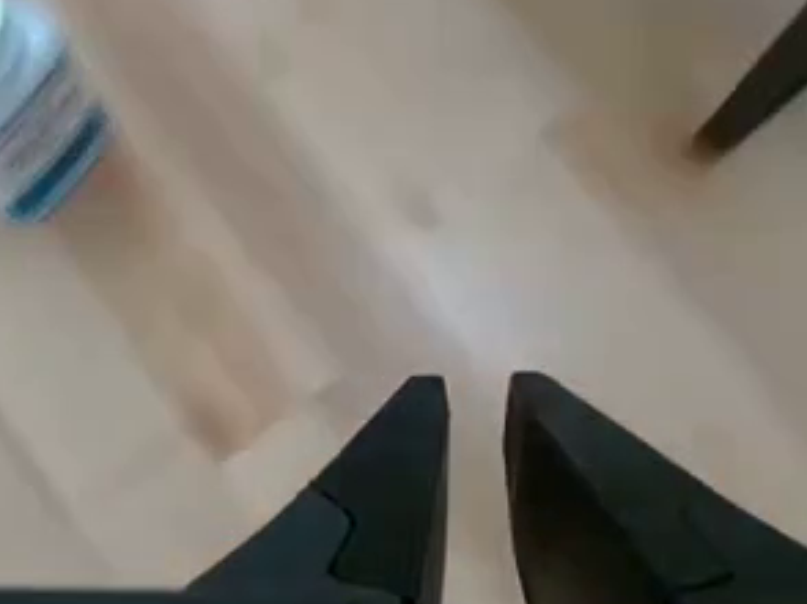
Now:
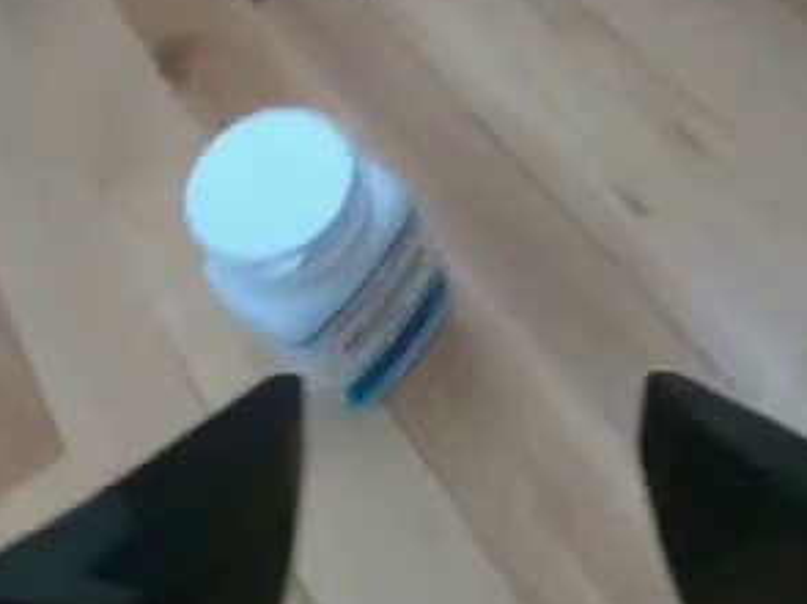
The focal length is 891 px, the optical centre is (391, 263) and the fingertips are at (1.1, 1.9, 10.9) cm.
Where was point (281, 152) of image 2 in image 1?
out of view
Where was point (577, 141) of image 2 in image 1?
out of view
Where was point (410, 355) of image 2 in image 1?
[69, 180]
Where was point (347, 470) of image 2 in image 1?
[11, 280]
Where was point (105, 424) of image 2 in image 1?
out of view
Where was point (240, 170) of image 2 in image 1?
out of view
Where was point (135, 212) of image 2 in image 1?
out of view
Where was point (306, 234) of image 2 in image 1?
out of view
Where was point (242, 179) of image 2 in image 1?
out of view
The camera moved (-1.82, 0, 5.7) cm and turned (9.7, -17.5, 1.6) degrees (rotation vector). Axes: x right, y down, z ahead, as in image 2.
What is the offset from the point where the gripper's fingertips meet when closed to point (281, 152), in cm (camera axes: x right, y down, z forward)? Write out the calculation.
In image 1: out of view, so can't triangulate
Depth by eye ≈ 19.9 cm
Right of the camera = (x − centre x) × depth / focal length = (281 − 391) × 19.9 / 891 = -2.5 cm
Down from the camera = (y − centre y) × depth / focal length = (152 − 263) × 19.9 / 891 = -2.5 cm
From the fingertips = (right, down, depth) − fingertips = (-2.5, -2.5, 19.9) − (1.1, 1.9, 10.9) = (-3.6, -4.4, 9.0) cm
Between the fingers? no
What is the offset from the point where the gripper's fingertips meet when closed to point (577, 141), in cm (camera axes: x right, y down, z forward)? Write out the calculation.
In image 1: out of view, so can't triangulate
Depth by eye ≈ 28.1 cm
Right of the camera = (x − centre x) × depth / focal length = (577 − 391) × 28.1 / 891 = 5.9 cm
Down from the camera = (y − centre y) × depth / focal length = (141 − 263) × 28.1 / 891 = -3.8 cm
From the fingertips = (right, down, depth) − fingertips = (5.9, -3.8, 28.1) − (1.1, 1.9, 10.9) = (4.8, -5.7, 17.2) cm
Between the fingers? no
